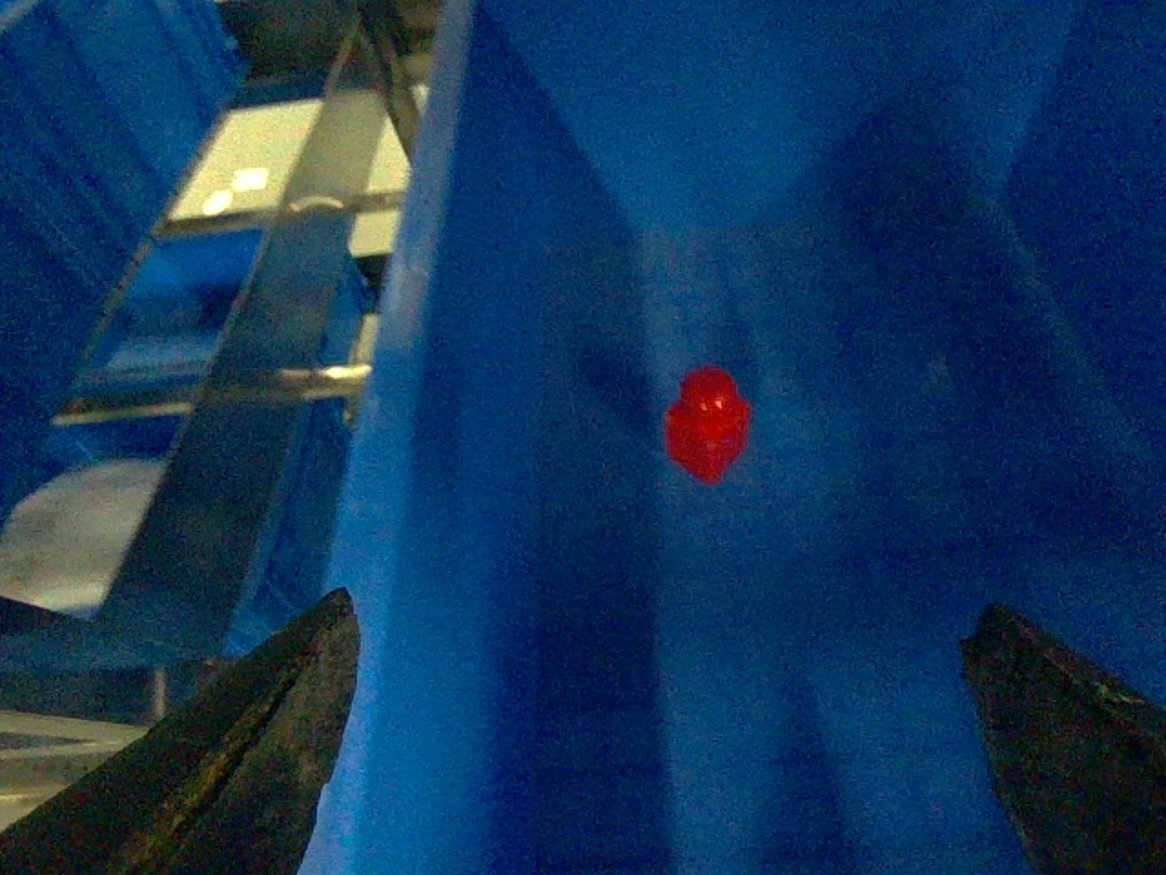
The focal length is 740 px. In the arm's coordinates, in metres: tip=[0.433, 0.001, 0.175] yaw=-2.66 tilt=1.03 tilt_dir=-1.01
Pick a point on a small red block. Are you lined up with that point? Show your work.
Small red block: at (705, 422)
Where the gripper would land if it went straight down: (692, 772)
Gap right in the image ≈ 0.013 m
Gap up in the image ≈ 0.153 m
Image right, in the arm's axes = (cos(yaw), sin(yaw)) = (cos(-2.66), sin(-2.66)) = (-0.886, -0.463)
Image up, in the arm's axes = (-sin(yaw), cos(yaw)) = (0.463, -0.886)
Move = gap right × image right + gap up × image up = 0.013 × (-0.886, -0.463) + 0.153 × (0.463, -0.886) = (0.059, -0.142) m
Goal = tip + move = (0.433, 0.001) + (0.059, -0.142) = (0.492, -0.141) m
Length of the move = √(0.059² + (-0.142)²) = 0.154 m
Lined up (within 0.02 m)? 0.154 ≥ 0.02, so no
